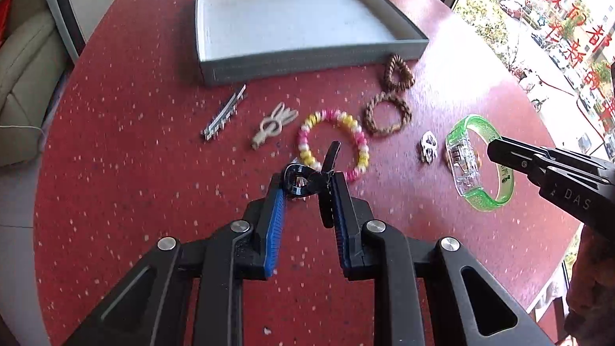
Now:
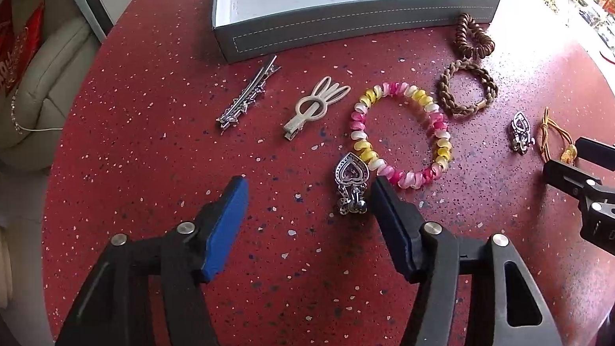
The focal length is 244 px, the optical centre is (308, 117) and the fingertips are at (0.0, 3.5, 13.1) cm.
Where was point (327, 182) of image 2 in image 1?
[280, 178]
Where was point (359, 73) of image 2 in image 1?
[305, 102]
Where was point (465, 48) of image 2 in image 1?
[390, 83]
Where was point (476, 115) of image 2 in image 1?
[392, 134]
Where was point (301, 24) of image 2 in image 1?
[266, 63]
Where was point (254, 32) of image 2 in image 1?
[230, 67]
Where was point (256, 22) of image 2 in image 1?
[232, 59]
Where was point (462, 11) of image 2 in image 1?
[393, 52]
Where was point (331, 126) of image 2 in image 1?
[284, 140]
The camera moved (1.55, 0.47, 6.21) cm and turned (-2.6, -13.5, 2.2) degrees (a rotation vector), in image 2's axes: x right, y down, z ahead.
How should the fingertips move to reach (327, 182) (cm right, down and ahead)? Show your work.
In image 1: (280, 178)
Lens distortion: too large to triangulate
Depth ~ 12.9 cm
Right of the camera = (x - centre x) * depth / focal length = (327 - 308) * 12.9 / 244 = 1.0 cm
Down from the camera = (y - centre y) * depth / focal length = (182 - 117) * 12.9 / 244 = 3.4 cm
From the fingertips = (right, down, depth) - fingertips = (1.0, 3.4, 12.9) - (0.0, 3.5, 13.1) = (1.0, -0.1, -0.2) cm
Between the fingers? yes
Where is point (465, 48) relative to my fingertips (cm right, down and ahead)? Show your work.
In image 1: (390, 83)
Lens distortion: too large to triangulate
Depth ~ 17.1 cm
Right of the camera ~ 13.4 cm
Down from the camera ~ -5.9 cm
From the fingertips = (right, down, depth) - fingertips = (13.4, -5.9, 17.1) - (0.0, 3.5, 13.1) = (13.4, -9.4, 4.0) cm
Between the fingers? no
